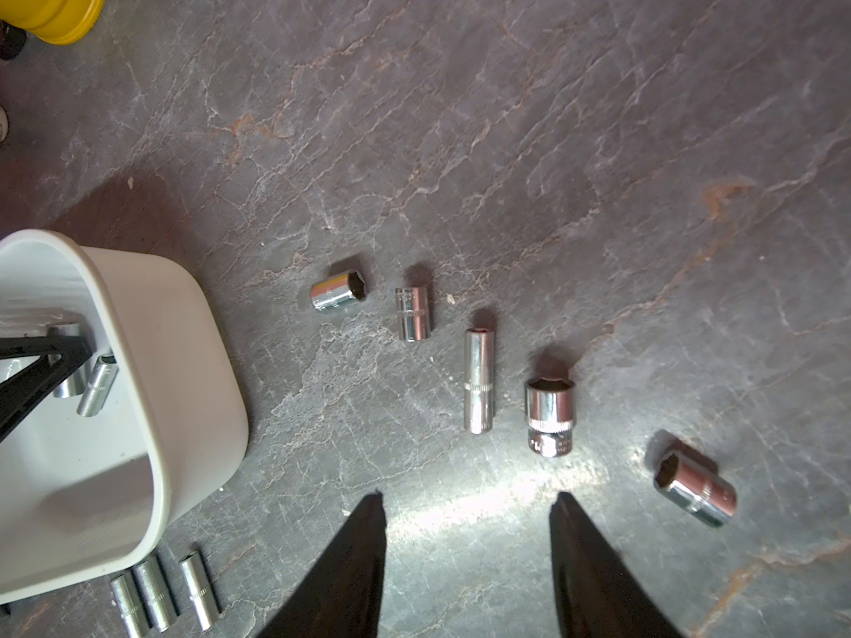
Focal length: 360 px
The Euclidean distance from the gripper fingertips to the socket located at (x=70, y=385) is 320 mm.
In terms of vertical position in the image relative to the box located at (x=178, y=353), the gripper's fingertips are further down.
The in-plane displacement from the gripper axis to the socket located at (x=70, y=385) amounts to 280 mm to the left and 68 mm down.
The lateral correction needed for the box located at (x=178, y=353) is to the left.
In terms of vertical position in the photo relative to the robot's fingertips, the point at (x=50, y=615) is further down.
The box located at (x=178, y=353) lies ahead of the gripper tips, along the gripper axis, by 98 mm.
